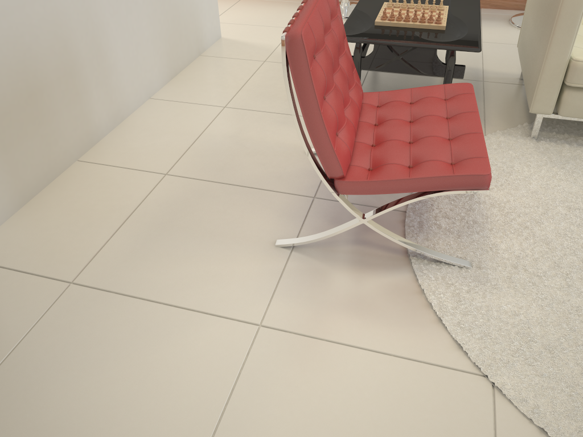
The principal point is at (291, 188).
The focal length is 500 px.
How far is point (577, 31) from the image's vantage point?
2.12 m

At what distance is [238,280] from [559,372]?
1019 millimetres

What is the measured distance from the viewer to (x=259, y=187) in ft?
7.23

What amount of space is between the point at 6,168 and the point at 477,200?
6.28 feet

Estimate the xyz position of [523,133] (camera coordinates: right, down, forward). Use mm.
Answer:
(1160, -277, 2519)

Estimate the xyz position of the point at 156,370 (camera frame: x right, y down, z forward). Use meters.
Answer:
(-0.39, 0.53, 1.47)

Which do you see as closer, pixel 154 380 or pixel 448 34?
pixel 154 380

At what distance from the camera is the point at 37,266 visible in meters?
1.83

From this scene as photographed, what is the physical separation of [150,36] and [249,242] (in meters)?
1.58

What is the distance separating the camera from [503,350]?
58.7 inches

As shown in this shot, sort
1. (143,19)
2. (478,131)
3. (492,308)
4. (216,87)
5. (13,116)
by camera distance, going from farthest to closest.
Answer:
(216,87) → (143,19) → (13,116) → (478,131) → (492,308)

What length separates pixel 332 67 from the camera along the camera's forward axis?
5.47ft

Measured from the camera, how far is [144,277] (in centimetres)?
177

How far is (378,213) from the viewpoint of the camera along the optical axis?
170 centimetres

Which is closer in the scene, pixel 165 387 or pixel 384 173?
pixel 165 387

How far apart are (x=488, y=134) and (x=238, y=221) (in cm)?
138

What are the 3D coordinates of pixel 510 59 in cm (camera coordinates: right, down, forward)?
(145, -85, 332)

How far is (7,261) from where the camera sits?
1.86 m

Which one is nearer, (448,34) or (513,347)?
(513,347)

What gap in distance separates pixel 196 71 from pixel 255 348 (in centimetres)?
220

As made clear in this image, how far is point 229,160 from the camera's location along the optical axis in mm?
2390

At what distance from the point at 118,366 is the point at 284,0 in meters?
3.83

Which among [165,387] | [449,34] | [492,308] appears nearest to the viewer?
[165,387]
